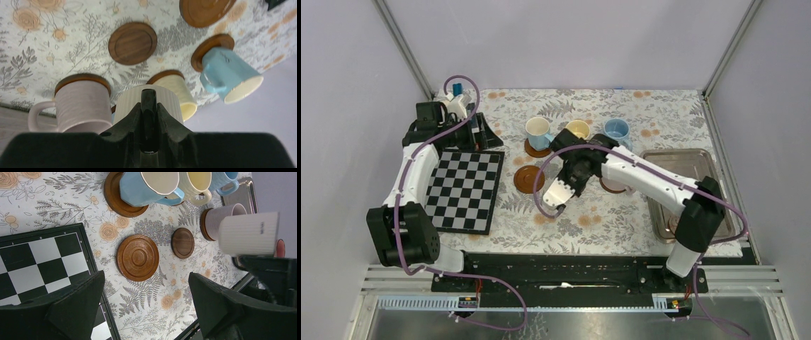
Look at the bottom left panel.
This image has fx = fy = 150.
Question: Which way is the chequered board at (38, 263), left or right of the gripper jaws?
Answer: Left

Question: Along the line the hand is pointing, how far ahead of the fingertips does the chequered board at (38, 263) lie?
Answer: 64 mm

